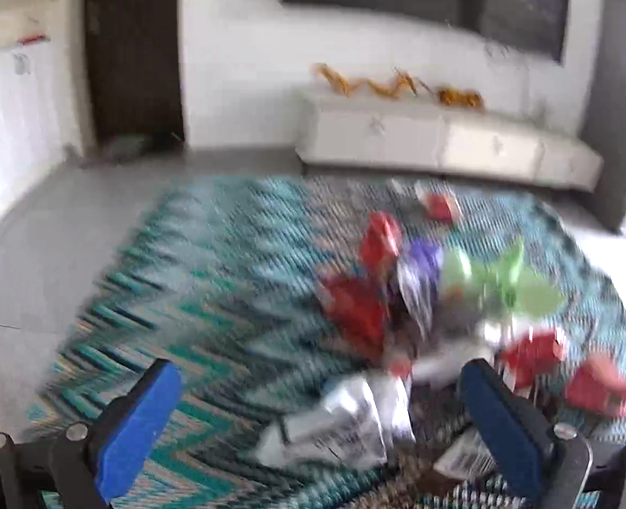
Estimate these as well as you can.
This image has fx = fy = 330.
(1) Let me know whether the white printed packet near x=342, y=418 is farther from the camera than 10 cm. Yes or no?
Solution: Yes.
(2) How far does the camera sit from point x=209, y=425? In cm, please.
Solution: 18.4
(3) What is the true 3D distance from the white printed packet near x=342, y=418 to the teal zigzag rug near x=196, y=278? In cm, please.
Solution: 18.5
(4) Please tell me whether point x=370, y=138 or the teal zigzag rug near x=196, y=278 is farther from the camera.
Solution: point x=370, y=138
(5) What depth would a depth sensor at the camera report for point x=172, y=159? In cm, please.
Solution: 164.3
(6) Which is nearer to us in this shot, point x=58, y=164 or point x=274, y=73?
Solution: point x=274, y=73
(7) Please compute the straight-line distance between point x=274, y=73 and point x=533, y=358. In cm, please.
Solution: 151.1
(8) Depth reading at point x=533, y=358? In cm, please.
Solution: 19.5
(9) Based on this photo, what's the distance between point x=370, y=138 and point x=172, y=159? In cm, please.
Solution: 104.8
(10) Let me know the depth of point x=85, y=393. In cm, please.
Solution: 18.8
